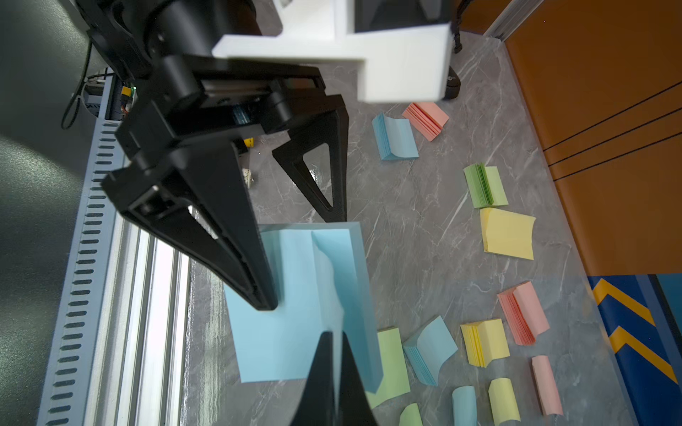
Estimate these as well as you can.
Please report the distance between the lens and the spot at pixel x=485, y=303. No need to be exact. Approximately 40 centimeters.
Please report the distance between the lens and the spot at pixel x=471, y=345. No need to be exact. Approximately 36 centimeters.
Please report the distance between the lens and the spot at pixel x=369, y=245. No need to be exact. Approximately 38 centimeters.
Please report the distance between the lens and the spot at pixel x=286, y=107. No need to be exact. Approximately 12 centimeters.
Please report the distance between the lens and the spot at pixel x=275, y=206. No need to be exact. Approximately 36 centimeters.
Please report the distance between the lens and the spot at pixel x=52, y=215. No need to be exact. Approximately 29 centimeters.
